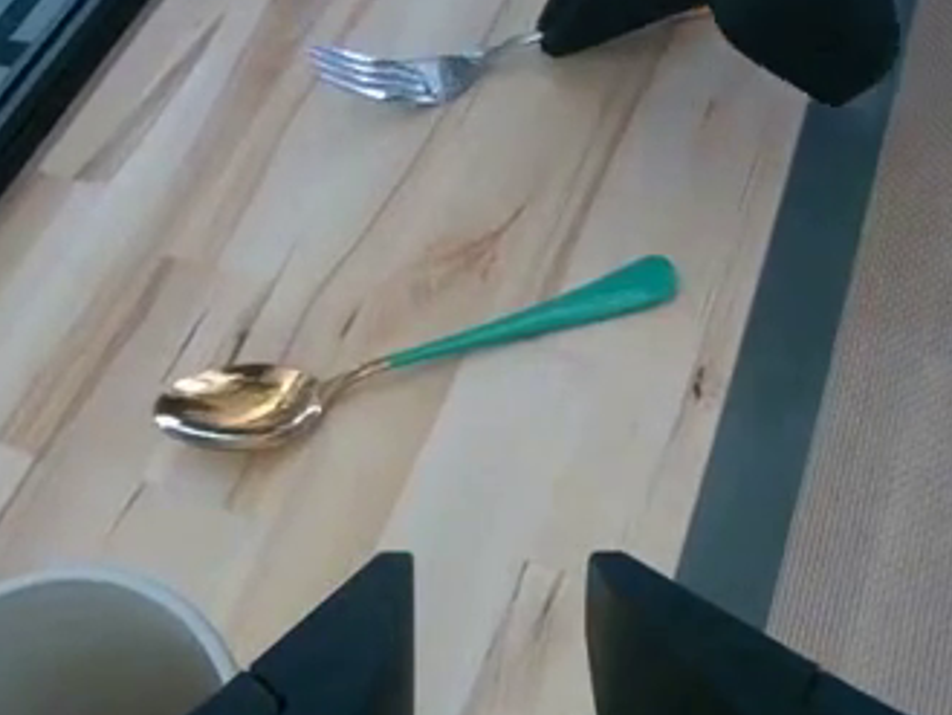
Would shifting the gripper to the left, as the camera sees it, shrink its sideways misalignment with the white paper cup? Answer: Yes
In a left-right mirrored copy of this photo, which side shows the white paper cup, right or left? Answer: Right
